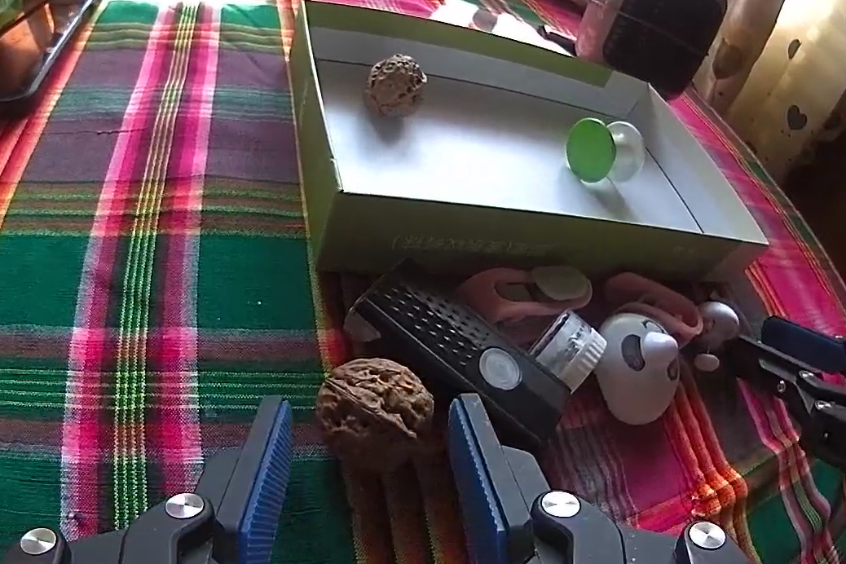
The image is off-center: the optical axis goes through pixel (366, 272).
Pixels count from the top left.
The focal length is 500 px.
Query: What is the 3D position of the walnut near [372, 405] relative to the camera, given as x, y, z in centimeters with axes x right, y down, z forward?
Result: (0.1, 3.0, 11.7)
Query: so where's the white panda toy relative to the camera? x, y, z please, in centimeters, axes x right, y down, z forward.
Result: (9.3, 2.9, 15.4)
